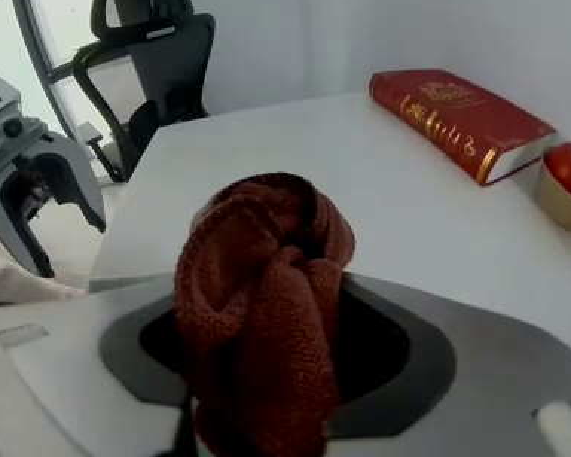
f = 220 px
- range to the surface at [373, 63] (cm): 56
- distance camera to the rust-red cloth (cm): 7
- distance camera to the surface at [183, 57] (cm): 62
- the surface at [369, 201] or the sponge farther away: no sponge visible
